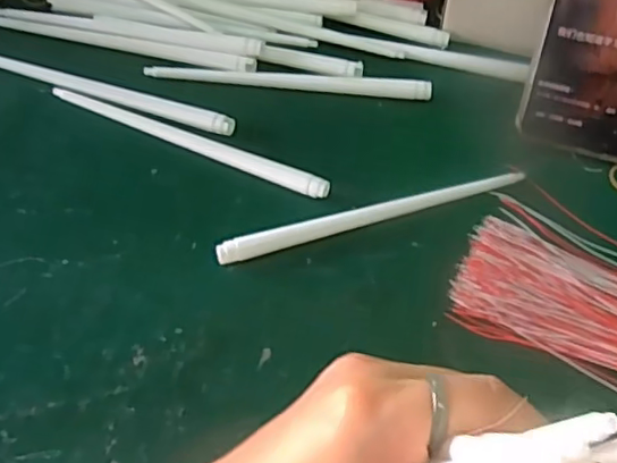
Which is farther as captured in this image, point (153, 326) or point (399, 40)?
point (399, 40)

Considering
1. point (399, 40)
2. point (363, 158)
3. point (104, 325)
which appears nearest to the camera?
point (104, 325)

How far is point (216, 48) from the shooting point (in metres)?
0.430

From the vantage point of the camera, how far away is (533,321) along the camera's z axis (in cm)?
33.0

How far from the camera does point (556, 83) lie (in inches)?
15.09

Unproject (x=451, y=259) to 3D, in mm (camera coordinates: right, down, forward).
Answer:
(79, 15, 360)

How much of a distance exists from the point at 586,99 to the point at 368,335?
0.636 ft

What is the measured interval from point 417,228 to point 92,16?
10.42 inches

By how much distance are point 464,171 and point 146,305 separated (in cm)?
19.3

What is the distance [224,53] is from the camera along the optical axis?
1.407ft

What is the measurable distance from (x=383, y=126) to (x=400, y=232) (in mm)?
75

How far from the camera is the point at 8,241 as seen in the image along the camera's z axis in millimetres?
371

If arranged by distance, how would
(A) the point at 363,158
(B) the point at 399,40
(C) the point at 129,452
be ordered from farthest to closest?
(B) the point at 399,40
(A) the point at 363,158
(C) the point at 129,452

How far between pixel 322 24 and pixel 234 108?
98mm

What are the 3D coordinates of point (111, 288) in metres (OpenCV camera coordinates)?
(-0.100, 0.029, 0.357)

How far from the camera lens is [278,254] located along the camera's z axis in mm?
365

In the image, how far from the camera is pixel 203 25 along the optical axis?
17.36 inches

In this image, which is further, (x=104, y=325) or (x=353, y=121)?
(x=353, y=121)

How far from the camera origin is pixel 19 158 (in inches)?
15.83

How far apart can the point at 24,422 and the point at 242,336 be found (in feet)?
0.337

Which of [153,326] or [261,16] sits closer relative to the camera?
[153,326]

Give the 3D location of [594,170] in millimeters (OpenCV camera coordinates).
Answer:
(173, -36, 387)

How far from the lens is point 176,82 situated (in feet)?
1.401
